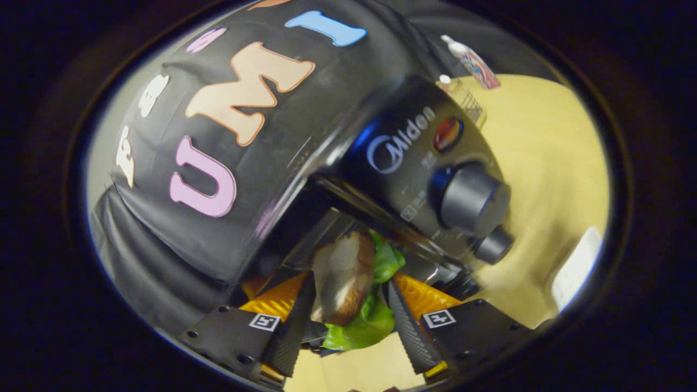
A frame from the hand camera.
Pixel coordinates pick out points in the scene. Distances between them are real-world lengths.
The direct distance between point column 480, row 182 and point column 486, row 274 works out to 13.1 centimetres.
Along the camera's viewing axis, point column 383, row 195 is 6.4 centimetres out.
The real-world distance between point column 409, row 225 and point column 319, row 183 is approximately 4.2 centimetres.
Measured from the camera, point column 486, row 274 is 12.2 centimetres away.
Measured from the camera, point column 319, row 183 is 6.1 centimetres away.
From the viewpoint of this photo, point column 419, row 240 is 8.1 centimetres away.
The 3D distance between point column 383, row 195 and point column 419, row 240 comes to 3.6 centimetres.
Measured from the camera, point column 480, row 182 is 6.0 centimetres away.
